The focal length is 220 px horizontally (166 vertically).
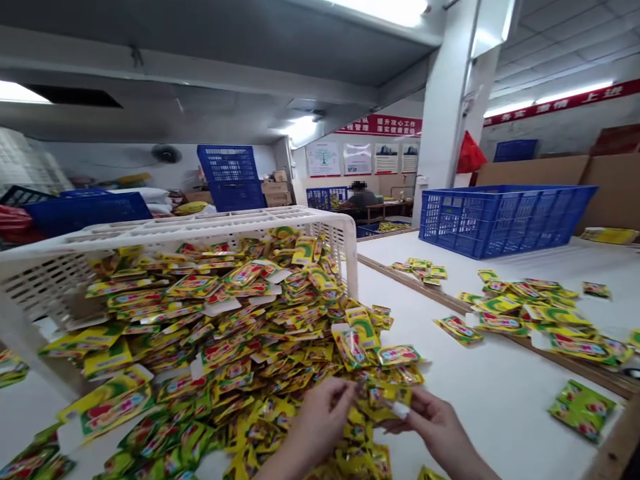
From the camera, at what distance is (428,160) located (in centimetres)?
182.8

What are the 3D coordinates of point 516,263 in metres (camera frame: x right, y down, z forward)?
(0.922, 0.144, 0.973)

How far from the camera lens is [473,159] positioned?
1.635 m

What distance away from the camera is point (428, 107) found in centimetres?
162.6

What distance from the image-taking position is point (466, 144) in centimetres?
162.8

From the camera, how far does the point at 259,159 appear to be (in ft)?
18.267

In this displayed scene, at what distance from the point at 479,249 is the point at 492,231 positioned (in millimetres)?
129

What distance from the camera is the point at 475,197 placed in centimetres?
99.4

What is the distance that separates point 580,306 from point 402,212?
161.99 inches

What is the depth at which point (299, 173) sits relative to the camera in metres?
5.122

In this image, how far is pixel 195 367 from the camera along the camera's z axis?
0.503 m

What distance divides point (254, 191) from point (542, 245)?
97.84 inches

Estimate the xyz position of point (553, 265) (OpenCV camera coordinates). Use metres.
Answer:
(0.990, 0.146, 0.869)

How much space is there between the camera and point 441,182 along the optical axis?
181.1cm

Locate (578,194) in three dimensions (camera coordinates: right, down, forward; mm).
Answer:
(1304, -302, 1030)
